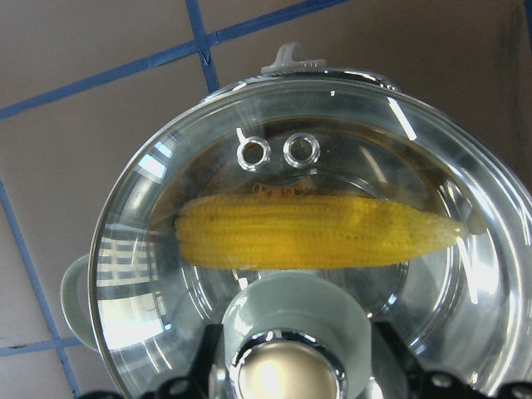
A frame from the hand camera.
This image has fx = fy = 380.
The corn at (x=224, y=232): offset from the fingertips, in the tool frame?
Left by 4.0 centimeters, up by 3.0 centimeters, forward by 9.0 centimeters.
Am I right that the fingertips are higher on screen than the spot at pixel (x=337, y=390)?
Yes.
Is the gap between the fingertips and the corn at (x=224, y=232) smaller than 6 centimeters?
No.
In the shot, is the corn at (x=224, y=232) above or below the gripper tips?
Above.
